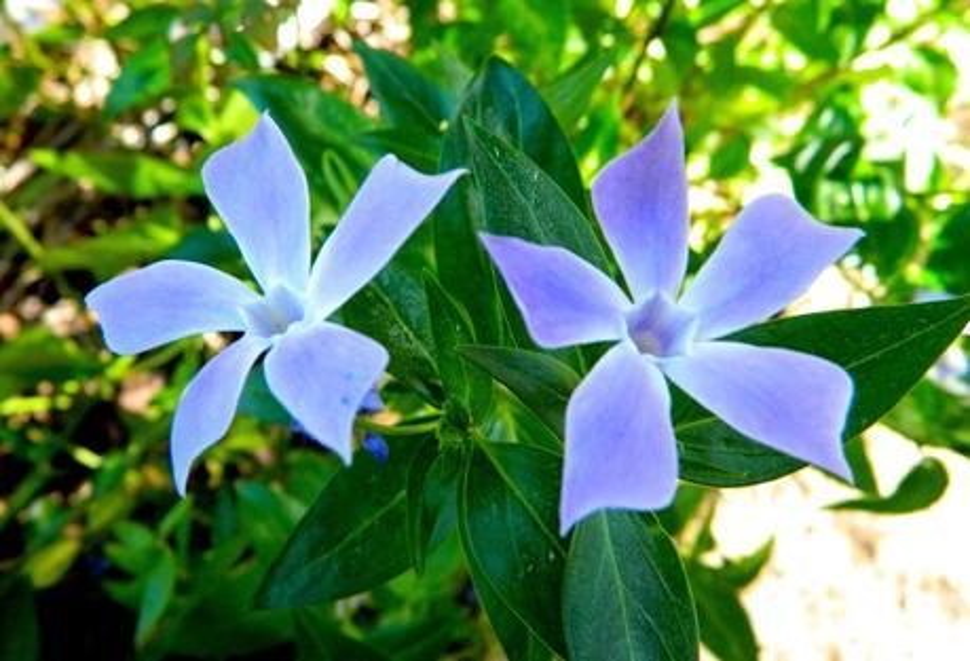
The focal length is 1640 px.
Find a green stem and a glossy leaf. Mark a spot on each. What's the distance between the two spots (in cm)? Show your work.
Green stem: pixel (398, 427), depth ≈ 21.5 cm
Glossy leaf: pixel (465, 197), depth ≈ 22.1 cm
Gap across the image ≈ 3.2 cm
Depth gap = 22.1 − 21.5 = 0.6 cm
Straight-line distance = √(gap across the image² + depth gap²) = √(3.2² + 0.6²) = 3.3 cm
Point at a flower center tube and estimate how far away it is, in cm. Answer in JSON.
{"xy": [662, 326], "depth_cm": 18.6}
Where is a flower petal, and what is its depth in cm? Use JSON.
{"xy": [647, 210], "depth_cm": 18.3}
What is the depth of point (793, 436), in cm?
16.9
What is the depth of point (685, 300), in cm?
18.7
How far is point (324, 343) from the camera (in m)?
0.175
